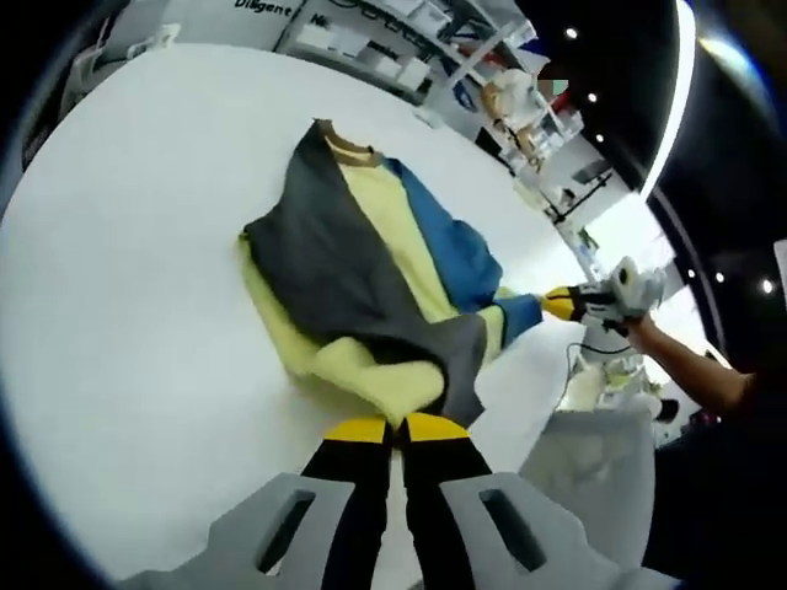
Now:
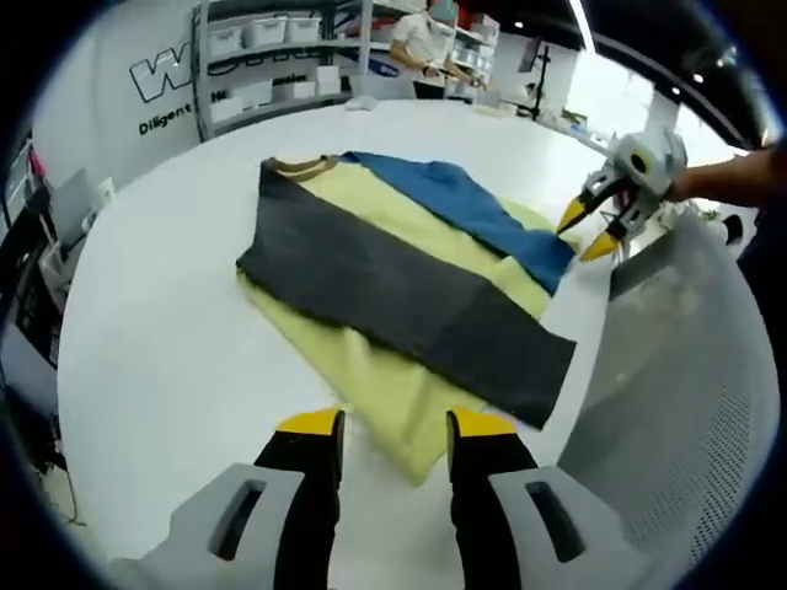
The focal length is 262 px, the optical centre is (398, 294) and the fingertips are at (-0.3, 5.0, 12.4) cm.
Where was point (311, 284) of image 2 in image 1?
[313, 296]
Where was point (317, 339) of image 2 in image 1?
[301, 355]
